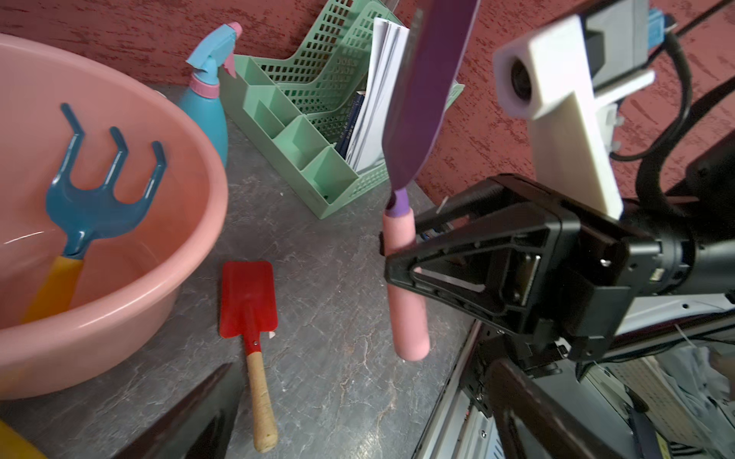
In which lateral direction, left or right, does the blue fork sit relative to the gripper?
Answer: left
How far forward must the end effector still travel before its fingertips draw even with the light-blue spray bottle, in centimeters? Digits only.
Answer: 28.5
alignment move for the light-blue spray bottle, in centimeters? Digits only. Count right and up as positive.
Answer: -20.1, 7.4
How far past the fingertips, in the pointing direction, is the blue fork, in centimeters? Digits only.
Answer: 13.8
